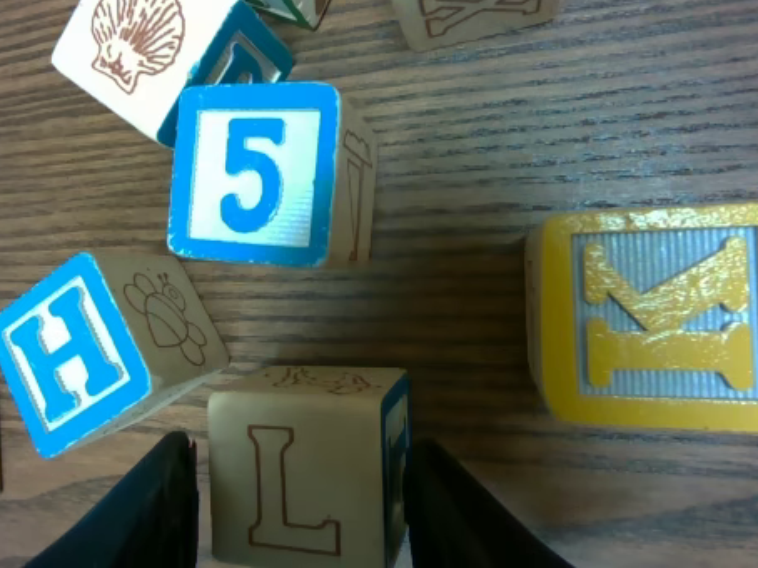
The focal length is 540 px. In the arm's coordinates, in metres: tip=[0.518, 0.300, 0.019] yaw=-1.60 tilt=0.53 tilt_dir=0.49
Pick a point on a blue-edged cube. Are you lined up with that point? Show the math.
Blue-edged cube: at (276, 152)
Where the gripper would land: (312, 463)
Offset right in the image ≈ -0.005 m
Offset up in the image ≈ 0.053 m
Image right, in the arm's axes = (cos(yaw), sin(yaw)) = (cos(-1.60), sin(-1.60)) = (-0.029, -1.000)
Image up, in the arm's axes = (-sin(yaw), cos(yaw)) = (1.000, -0.029)
Move = offset right × image right + offset up × image up = -0.005 × (-0.029, -1.000) + 0.053 × (1.000, -0.029) = (0.053, 0.003) m
New position = tip + move = (0.518, 0.300) + (0.053, 0.003) = (0.571, 0.303) m
Length of the move = √(0.053² + 0.003²) = 0.053 m
Lined up (within 0.02 m)? 0.053 ≥ 0.02, so no
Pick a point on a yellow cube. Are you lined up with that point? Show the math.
Yellow cube: at (665, 298)
Where the gripper would land: (312, 463)
Offset right in the image ≈ 0.051 m
Offset up in the image ≈ 0.030 m
Image right, in the arm's axes = (cos(yaw), sin(yaw)) = (cos(-1.60), sin(-1.60)) = (-0.029, -1.000)
Image up, in the arm's axes = (-sin(yaw), cos(yaw)) = (1.000, -0.029)
Move = offset right × image right + offset up × image up = 0.051 × (-0.029, -1.000) + 0.030 × (1.000, -0.029) = (0.029, -0.052) m
New position = tip + move = (0.518, 0.300) + (0.029, -0.052) = (0.547, 0.248) m
Length of the move = √(0.029² + (-0.052)²) = 0.060 m
Lined up (within 0.02 m)? 0.060 ≥ 0.02, so no
